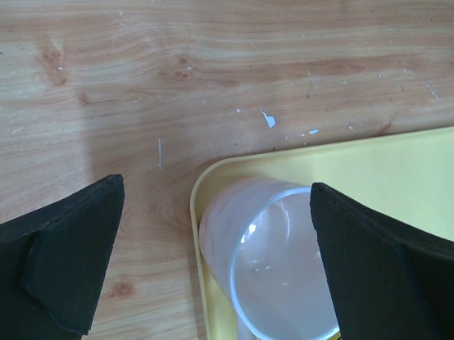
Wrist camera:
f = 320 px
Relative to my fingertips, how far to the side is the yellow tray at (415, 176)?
right 187 millimetres
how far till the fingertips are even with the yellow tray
94 millimetres
